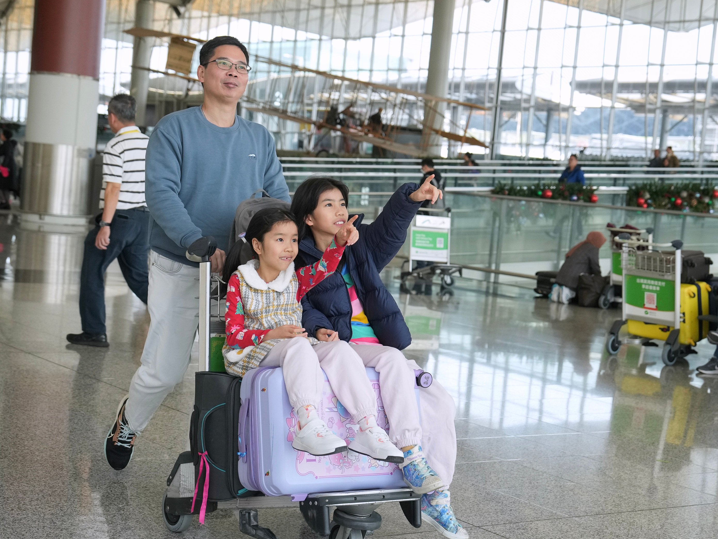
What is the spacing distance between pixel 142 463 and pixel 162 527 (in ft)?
2.61

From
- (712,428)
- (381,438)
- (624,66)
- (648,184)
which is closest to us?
(381,438)

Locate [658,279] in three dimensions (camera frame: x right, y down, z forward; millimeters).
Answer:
(2469, 80, 8127)

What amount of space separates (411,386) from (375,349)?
19 centimetres

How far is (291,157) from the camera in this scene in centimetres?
2077

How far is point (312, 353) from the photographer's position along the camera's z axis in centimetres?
309

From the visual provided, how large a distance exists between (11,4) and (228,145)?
152ft

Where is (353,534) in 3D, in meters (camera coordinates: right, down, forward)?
(-0.02, 0.84, 3.17)

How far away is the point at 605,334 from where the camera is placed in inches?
366

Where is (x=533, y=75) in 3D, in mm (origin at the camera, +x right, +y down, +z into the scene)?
(5706, -6322, 32094)

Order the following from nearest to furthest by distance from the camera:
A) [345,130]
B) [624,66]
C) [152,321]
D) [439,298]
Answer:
[152,321], [439,298], [345,130], [624,66]

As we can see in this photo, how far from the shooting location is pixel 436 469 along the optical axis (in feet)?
10.7

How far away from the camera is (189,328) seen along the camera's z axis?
12.4 feet

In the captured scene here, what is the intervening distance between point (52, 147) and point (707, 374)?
1165 cm

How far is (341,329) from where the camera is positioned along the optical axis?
348 cm

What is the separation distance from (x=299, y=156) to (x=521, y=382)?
18739 millimetres

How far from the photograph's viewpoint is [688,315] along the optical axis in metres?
8.00

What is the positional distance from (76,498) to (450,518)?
1422 mm

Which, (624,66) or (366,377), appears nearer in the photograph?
(366,377)

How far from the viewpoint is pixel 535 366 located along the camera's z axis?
730cm

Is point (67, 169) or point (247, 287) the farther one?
point (67, 169)

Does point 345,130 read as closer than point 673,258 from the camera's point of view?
No

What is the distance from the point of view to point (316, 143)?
3288 centimetres
